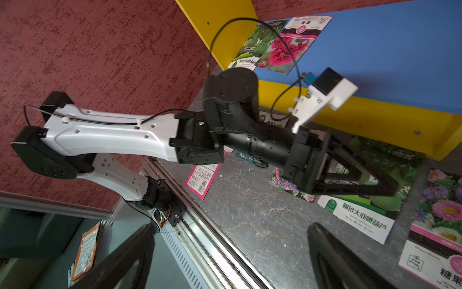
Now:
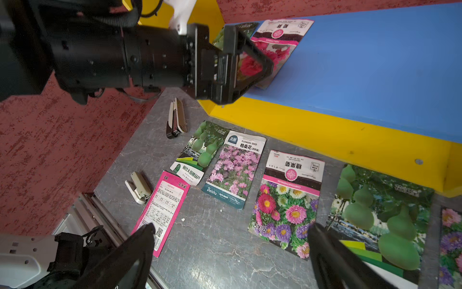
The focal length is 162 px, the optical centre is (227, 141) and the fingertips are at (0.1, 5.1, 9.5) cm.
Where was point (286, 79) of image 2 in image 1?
[305, 67]
